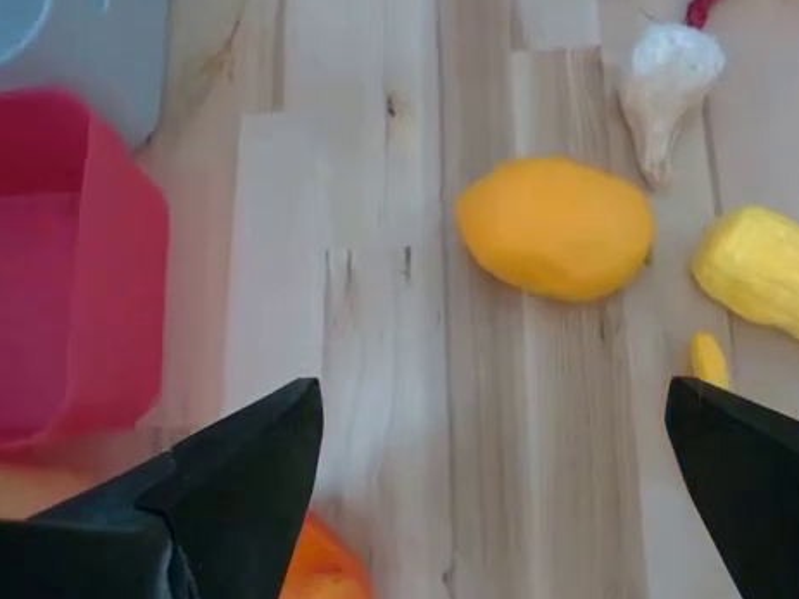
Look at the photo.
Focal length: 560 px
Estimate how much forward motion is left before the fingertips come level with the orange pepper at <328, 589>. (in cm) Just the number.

3.9

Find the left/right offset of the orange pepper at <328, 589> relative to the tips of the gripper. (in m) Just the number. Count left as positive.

+0.047

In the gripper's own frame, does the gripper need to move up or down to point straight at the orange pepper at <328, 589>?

down

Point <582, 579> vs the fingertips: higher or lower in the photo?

lower

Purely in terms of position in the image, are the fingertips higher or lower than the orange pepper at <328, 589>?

higher

